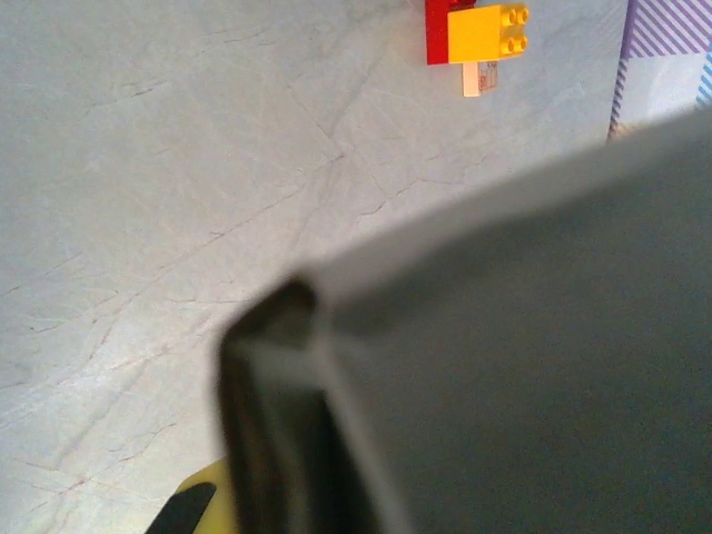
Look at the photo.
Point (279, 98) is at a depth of 24.5 cm.
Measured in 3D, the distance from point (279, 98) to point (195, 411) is 19.0 cm.
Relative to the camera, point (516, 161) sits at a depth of 44.5 cm.
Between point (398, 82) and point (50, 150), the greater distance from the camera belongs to point (398, 82).
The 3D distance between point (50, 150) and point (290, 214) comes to 12.8 cm.
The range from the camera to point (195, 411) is 26.2 cm.
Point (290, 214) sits 27.2 cm from the camera.
